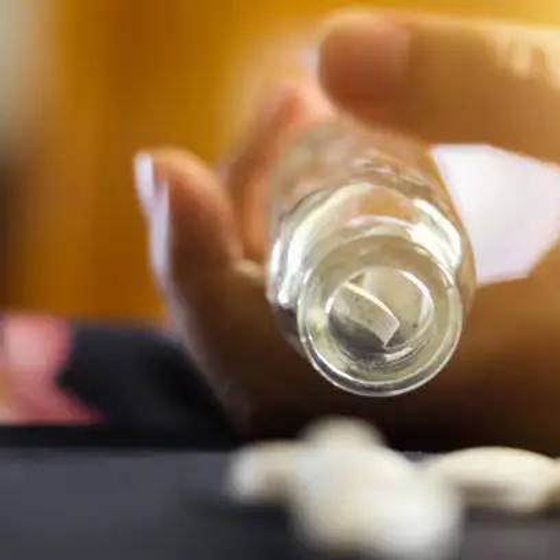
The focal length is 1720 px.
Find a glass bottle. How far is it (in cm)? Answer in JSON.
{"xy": [365, 260], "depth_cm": 19.0}
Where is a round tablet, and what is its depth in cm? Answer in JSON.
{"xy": [497, 478], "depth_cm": 19.0}
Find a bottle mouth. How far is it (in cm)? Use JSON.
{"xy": [379, 316], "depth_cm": 19.5}
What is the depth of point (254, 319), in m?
0.236
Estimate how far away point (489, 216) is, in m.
0.225
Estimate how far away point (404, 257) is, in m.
0.191
